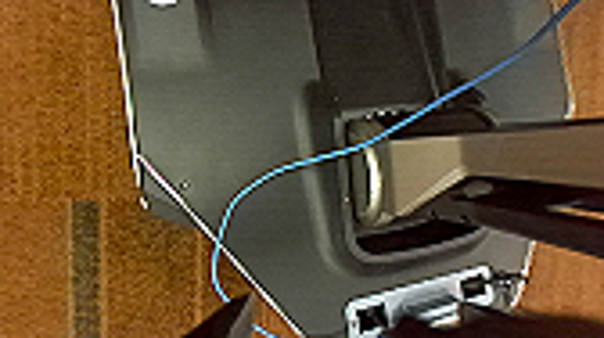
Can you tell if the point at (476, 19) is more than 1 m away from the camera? No
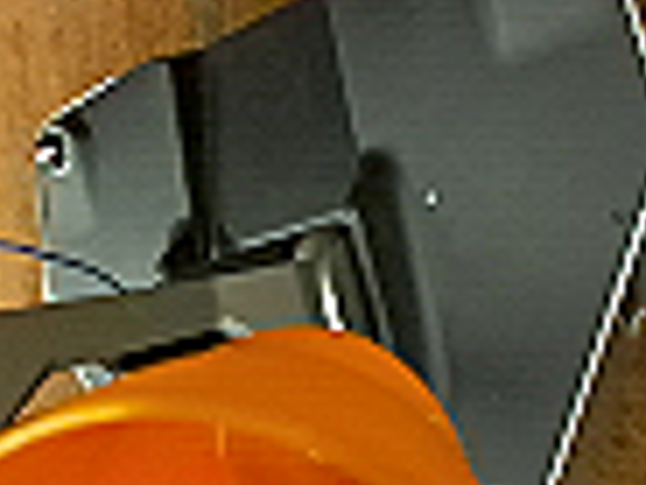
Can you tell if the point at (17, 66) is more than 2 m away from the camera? No
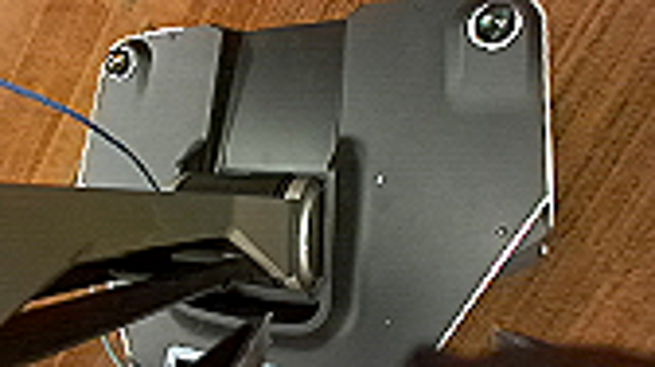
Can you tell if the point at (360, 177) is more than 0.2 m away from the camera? Yes
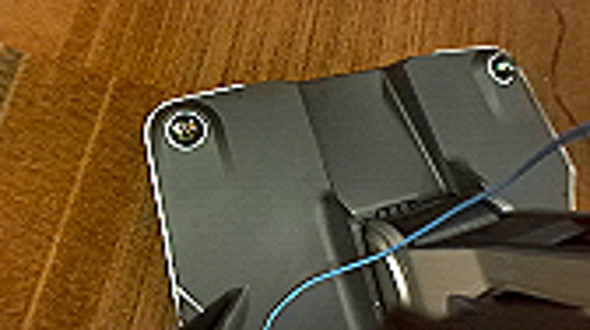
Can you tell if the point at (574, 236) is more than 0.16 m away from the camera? Yes
